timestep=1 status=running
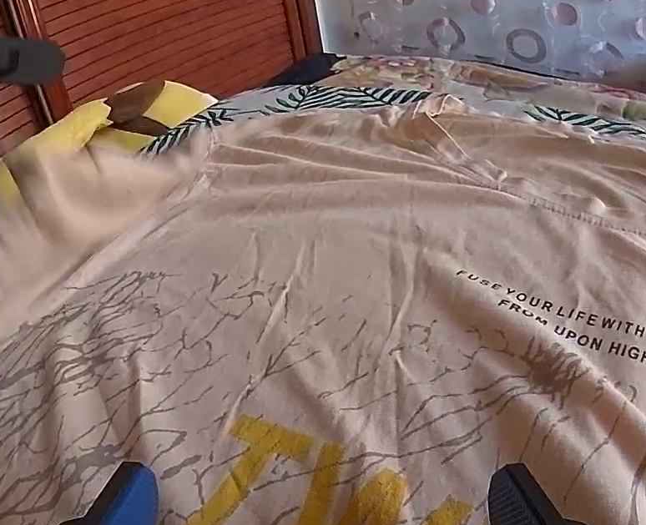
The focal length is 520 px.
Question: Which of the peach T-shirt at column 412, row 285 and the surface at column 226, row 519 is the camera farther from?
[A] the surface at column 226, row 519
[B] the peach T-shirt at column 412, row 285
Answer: B

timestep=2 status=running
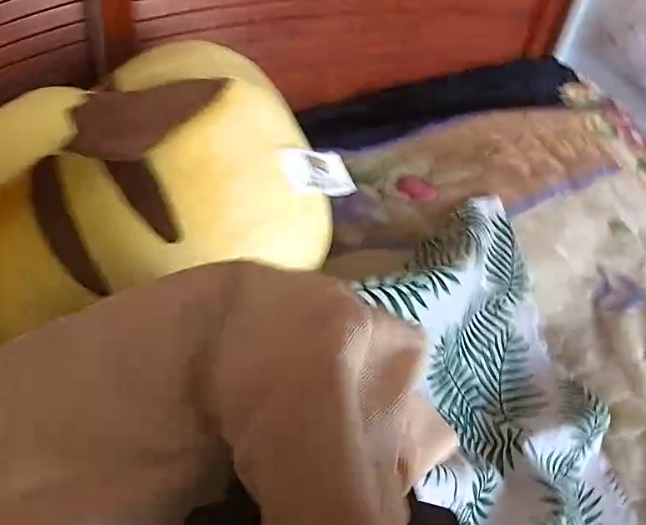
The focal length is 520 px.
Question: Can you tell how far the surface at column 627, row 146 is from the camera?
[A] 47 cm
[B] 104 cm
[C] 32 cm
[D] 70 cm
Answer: D

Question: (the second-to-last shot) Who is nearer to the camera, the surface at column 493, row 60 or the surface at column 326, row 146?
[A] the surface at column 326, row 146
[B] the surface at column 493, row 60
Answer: A

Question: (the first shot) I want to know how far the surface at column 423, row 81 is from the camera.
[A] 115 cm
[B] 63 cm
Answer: A

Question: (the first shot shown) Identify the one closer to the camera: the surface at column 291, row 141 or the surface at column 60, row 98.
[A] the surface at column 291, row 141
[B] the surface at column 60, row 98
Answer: A

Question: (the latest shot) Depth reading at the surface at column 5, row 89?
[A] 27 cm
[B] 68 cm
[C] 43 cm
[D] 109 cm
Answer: C

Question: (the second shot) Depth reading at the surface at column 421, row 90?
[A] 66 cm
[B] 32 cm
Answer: A

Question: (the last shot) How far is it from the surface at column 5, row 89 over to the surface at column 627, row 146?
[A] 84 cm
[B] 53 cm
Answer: A

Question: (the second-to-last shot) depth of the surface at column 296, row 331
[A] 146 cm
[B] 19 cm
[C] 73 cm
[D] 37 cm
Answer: B

